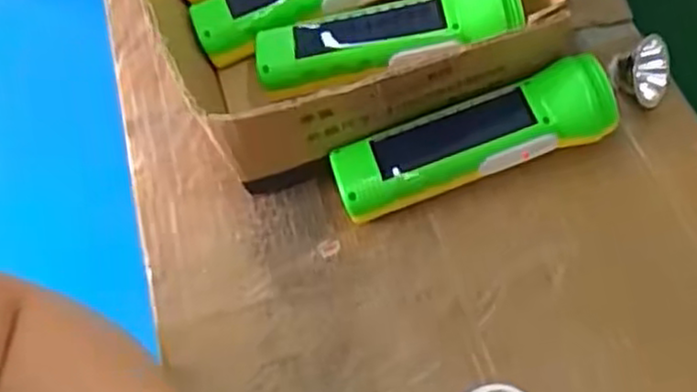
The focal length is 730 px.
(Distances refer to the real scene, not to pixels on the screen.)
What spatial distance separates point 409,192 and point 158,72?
0.649 feet

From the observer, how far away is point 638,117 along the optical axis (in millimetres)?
431

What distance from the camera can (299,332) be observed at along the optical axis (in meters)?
0.41

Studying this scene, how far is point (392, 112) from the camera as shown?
0.41 m

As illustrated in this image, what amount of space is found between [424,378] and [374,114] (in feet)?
0.47

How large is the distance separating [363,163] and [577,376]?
6.41 inches

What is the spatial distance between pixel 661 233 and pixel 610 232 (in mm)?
29

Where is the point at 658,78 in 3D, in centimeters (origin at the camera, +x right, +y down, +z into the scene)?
(19.5, -7.4, 43.2)

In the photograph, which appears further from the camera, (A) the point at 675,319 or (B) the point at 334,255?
(B) the point at 334,255

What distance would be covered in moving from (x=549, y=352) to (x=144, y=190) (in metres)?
0.26

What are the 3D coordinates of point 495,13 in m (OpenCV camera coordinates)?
(0.089, -0.111, 0.430)

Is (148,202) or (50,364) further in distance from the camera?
(148,202)

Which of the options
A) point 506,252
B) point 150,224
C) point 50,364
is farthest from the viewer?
point 150,224

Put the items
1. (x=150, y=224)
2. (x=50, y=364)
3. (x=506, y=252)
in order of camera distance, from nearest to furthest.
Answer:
(x=50, y=364) → (x=506, y=252) → (x=150, y=224)

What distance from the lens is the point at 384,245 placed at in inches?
16.60

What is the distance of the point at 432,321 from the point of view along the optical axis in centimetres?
39.4

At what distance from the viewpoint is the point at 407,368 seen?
0.38m

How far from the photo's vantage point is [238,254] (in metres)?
0.43

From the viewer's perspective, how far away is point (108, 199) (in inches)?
70.60

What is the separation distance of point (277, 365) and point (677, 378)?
8.09 inches

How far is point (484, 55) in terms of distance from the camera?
38.6 centimetres

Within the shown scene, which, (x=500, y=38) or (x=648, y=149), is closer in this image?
(x=500, y=38)

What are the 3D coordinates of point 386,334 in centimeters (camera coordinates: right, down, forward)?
(2.1, 7.3, 39.5)
